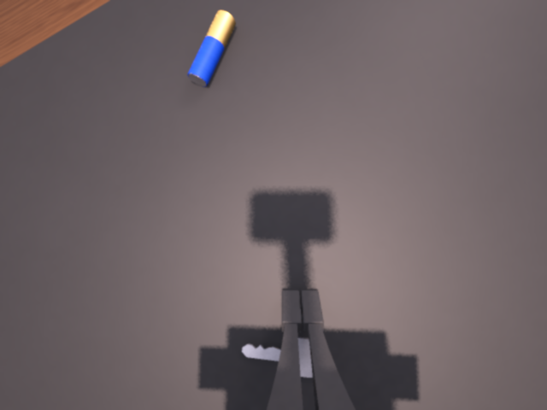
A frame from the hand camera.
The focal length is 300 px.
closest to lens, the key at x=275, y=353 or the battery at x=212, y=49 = the key
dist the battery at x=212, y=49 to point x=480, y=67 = 6.9in
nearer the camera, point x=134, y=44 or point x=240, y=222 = point x=240, y=222
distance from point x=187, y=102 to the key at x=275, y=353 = 6.8in
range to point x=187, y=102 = 8.1in
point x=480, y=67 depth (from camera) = 7.5in
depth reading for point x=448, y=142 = 7.2in
